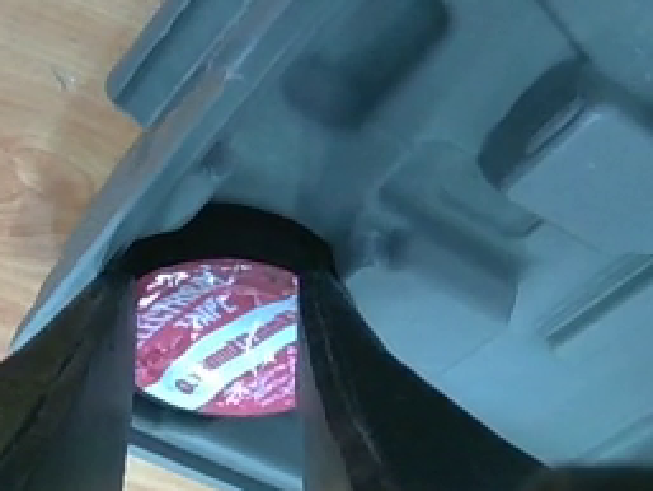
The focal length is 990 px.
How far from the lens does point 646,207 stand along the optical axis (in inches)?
5.37

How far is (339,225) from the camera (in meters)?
0.15

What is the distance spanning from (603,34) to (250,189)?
55 mm

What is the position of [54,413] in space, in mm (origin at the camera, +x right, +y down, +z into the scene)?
(-25, 15, 91)

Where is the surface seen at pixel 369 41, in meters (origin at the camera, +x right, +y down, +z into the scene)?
(0.006, -0.027, 0.131)

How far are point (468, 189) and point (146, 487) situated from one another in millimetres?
123

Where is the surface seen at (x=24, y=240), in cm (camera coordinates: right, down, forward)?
(-5.4, -0.1, 17.2)

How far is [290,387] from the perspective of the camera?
0.16m

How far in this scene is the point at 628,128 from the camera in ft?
0.42

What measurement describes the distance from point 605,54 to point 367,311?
5.7 centimetres

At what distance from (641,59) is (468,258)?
0.138 ft

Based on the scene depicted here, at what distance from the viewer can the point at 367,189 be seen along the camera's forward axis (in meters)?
0.15

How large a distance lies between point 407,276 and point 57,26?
0.06m

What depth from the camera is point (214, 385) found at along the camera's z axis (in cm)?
16.3

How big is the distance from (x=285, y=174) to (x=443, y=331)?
0.04 meters

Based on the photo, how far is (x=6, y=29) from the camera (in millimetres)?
139

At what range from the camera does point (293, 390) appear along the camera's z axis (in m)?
0.17

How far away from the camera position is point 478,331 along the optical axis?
16.3 centimetres
